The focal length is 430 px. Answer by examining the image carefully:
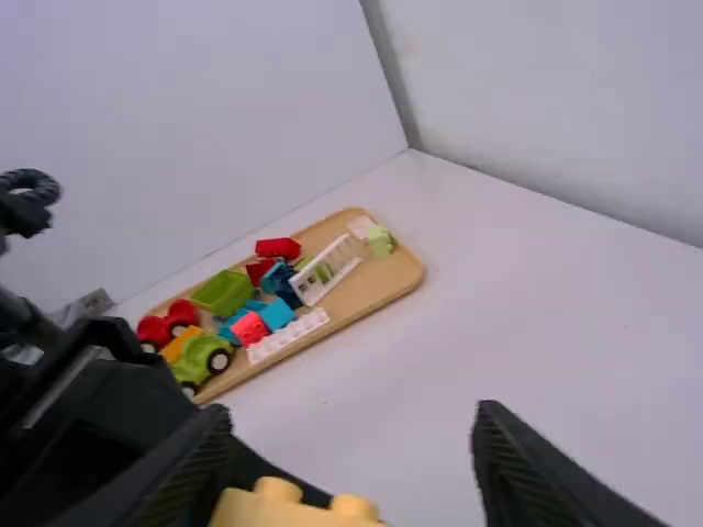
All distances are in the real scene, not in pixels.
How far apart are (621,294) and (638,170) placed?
144 millimetres

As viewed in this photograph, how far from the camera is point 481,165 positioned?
68.8cm

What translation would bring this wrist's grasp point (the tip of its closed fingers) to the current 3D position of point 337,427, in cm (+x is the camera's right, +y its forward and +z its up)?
(-1.3, 26.6, -9.9)

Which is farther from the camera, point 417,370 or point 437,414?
point 417,370

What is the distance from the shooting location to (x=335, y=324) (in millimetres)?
459

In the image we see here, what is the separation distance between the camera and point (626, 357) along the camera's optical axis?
0.313 metres

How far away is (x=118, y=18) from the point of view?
61.9 centimetres

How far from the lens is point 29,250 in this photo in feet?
2.275

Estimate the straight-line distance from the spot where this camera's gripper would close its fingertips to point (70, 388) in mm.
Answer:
75

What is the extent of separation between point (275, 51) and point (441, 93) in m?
0.281

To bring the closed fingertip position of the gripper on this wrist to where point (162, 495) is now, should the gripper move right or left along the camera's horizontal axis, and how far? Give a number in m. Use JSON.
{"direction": "left", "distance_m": 0.028}

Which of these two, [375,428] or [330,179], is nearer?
[375,428]

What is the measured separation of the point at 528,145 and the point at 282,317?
1.255 feet

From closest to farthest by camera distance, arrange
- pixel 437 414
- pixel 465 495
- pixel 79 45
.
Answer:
pixel 465 495
pixel 437 414
pixel 79 45

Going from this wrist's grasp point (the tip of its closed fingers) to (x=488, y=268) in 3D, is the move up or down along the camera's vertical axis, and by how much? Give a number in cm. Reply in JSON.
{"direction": "up", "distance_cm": 3.5}

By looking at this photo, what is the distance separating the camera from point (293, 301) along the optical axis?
51.9cm

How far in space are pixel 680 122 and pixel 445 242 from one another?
25.2cm

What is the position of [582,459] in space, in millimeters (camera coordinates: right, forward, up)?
(144, 268, -120)

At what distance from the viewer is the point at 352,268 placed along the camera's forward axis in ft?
1.801

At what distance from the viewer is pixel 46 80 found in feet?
2.029

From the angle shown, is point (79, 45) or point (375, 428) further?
point (79, 45)

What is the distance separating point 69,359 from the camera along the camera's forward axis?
123 mm

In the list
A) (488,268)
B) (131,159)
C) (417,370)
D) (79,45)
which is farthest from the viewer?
(131,159)

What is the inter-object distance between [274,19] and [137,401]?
72.9cm

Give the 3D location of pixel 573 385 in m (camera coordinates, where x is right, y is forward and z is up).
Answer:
(0.161, 0.311, -0.085)

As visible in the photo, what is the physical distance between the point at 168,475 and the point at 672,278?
41.6 cm

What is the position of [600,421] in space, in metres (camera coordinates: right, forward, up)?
(0.164, 0.283, -0.101)
